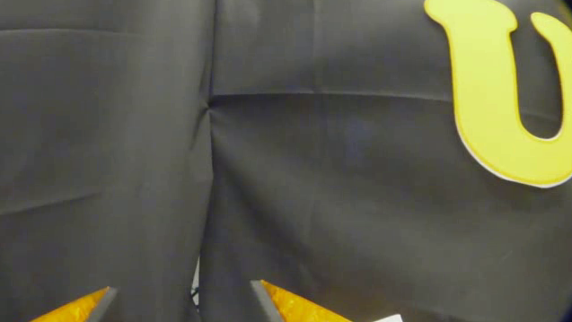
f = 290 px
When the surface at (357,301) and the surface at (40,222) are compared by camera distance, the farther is the surface at (357,301).
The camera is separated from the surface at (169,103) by 57 cm.
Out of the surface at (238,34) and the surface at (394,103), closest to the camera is the surface at (394,103).
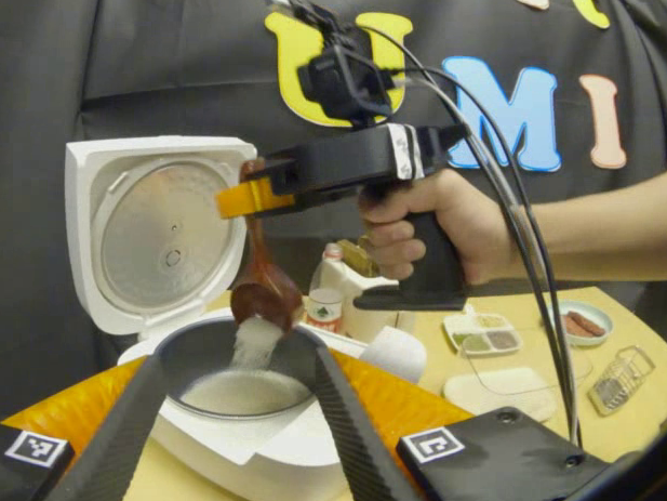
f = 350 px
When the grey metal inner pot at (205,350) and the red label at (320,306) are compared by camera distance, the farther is the red label.
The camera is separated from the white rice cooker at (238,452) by 27 cm.
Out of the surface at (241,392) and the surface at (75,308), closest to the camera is the surface at (241,392).
